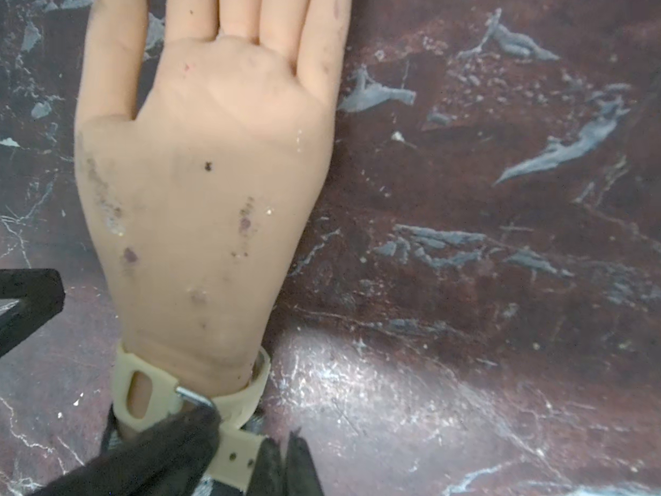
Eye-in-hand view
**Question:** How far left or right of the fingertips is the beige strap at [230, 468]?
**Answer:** Left: 1.5 cm

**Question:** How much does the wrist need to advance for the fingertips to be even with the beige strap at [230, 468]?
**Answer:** 0.5 cm

